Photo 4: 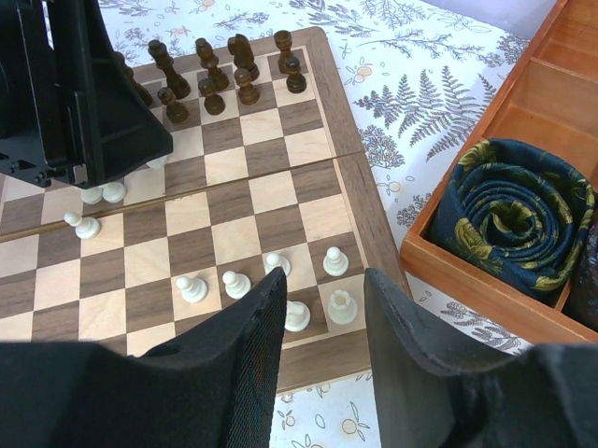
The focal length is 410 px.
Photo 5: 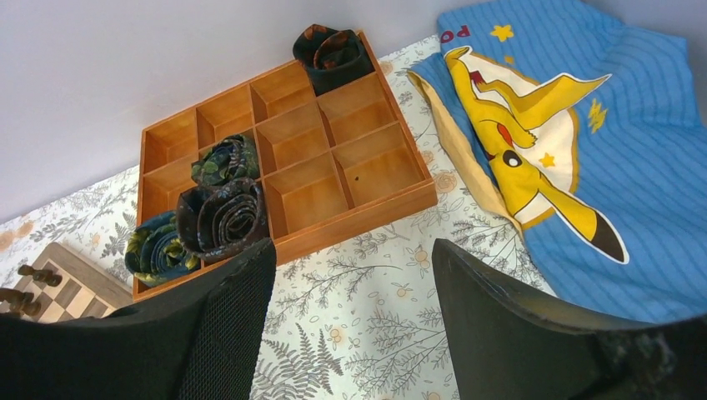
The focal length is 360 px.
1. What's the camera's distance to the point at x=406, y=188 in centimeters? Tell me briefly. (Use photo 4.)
The point at x=406, y=188 sits 30.1 centimetres from the camera.
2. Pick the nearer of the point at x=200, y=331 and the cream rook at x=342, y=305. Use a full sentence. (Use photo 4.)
Looking at the point at x=200, y=331 and the cream rook at x=342, y=305, the camera sits closer to the point at x=200, y=331.
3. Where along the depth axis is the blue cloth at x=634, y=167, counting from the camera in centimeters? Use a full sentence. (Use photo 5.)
The camera sees the blue cloth at x=634, y=167 at a depth of 34.3 centimetres.
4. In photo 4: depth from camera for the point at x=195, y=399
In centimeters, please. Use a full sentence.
As far as I can tell, the point at x=195, y=399 is 5.0 centimetres from the camera.
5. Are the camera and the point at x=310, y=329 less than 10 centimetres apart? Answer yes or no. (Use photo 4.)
No
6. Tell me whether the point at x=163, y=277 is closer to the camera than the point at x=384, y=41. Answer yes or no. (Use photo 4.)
Yes
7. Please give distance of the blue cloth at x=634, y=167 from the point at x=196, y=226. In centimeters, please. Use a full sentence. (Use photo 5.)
The distance of the blue cloth at x=634, y=167 from the point at x=196, y=226 is about 44.7 centimetres.
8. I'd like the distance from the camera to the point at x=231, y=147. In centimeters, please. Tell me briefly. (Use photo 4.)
The depth at the point at x=231, y=147 is 30.8 centimetres.
